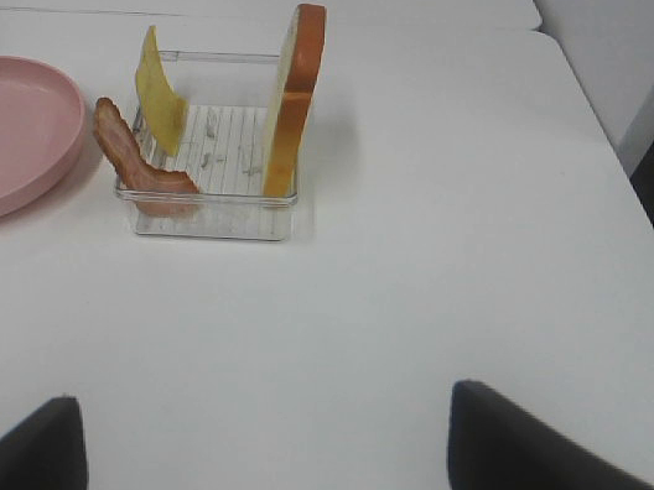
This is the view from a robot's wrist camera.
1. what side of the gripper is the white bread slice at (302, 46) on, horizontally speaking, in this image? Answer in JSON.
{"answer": "right"}
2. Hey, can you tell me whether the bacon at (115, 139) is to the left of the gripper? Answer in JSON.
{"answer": true}
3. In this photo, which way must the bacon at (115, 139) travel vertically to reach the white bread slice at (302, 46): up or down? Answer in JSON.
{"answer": "up"}
